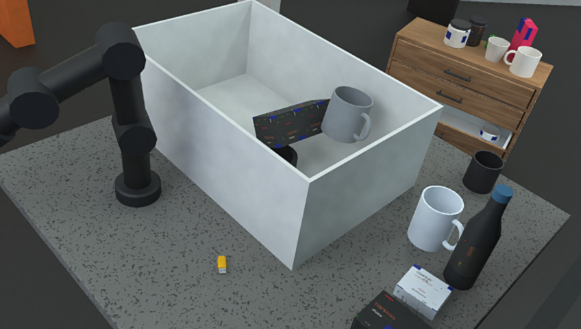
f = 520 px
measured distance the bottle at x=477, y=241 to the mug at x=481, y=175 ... 12.5 in
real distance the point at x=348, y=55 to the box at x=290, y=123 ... 8.7 in
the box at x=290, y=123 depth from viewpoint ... 44.2 in
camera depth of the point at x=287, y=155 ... 46.5 in
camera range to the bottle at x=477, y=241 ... 35.7 in
